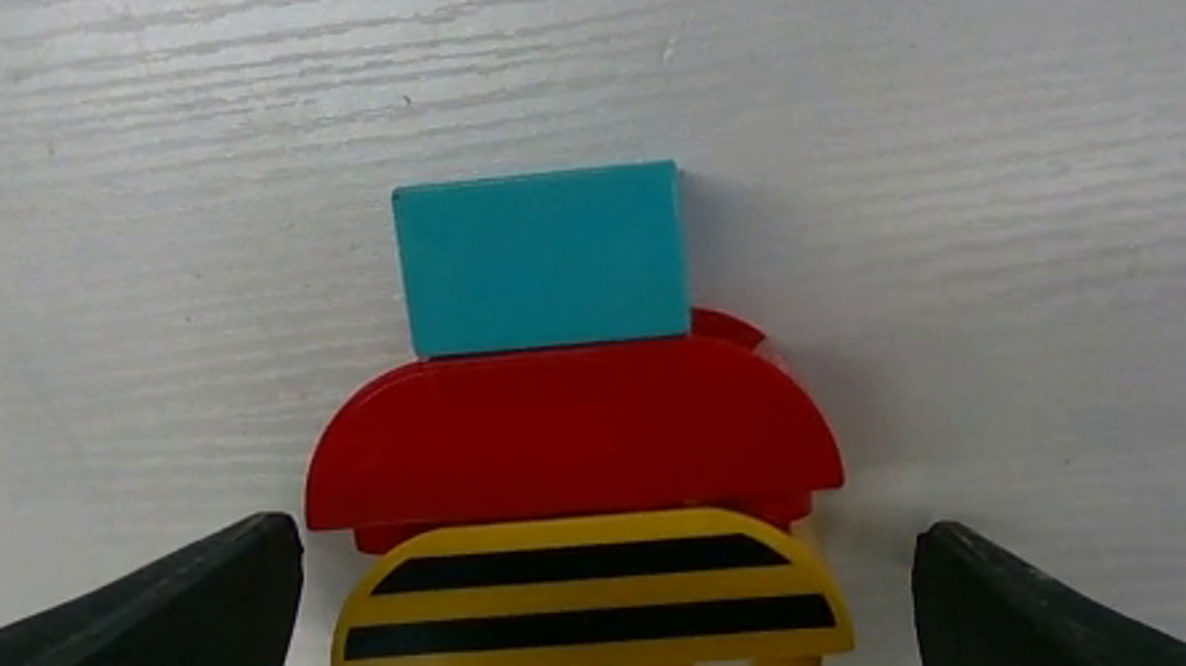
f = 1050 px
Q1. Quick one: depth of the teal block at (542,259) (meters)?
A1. 0.112m

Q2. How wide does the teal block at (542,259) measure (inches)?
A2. 0.7in

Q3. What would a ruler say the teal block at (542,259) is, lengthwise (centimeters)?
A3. 3.1cm

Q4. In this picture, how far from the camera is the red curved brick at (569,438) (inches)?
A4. 4.5in

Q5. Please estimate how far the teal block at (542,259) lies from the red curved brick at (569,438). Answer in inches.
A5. 0.8in

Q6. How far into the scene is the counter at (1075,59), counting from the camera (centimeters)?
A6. 13.3cm

